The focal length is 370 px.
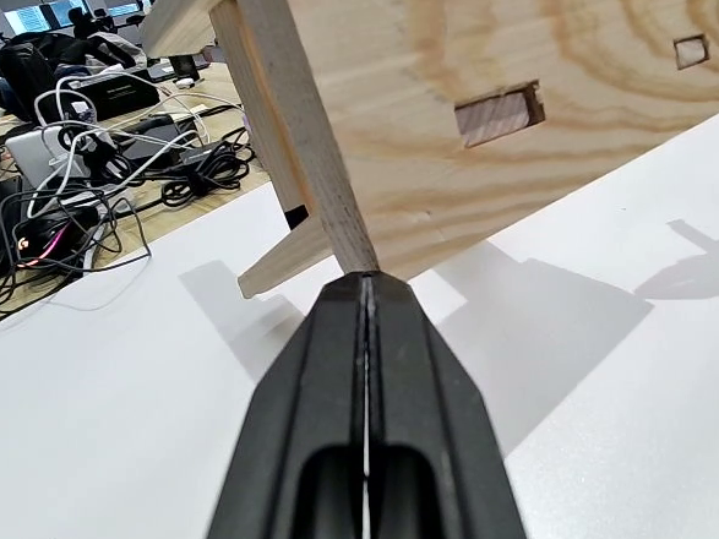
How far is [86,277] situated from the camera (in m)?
0.412

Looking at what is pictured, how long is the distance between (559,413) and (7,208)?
65.4cm

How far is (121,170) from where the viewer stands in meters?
0.584

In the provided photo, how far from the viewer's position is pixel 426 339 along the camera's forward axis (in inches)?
2.71

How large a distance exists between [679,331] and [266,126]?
0.957ft

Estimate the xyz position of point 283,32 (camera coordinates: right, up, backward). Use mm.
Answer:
(-19, 60, -95)

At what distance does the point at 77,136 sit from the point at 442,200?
629 mm

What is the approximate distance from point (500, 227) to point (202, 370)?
0.251 metres

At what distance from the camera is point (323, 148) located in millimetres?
100

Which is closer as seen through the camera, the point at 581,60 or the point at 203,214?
the point at 581,60

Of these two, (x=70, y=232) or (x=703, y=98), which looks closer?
(x=703, y=98)

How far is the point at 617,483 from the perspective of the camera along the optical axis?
0.182 metres

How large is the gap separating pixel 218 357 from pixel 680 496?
294mm

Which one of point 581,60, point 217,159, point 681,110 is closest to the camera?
point 581,60

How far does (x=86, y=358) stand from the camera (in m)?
0.313

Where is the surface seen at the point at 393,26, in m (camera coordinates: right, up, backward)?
(0.009, 0.064, -0.098)

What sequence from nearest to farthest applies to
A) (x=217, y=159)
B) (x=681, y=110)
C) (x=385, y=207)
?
(x=385, y=207) < (x=681, y=110) < (x=217, y=159)

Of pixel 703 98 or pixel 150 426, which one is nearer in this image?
pixel 703 98

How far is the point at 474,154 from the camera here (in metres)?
0.111

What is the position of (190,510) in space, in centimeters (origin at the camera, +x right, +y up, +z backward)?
(-9.3, -13.3, -20.6)

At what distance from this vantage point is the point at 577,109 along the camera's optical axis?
12.6 centimetres

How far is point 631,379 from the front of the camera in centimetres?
22.3

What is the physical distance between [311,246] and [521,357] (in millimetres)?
181
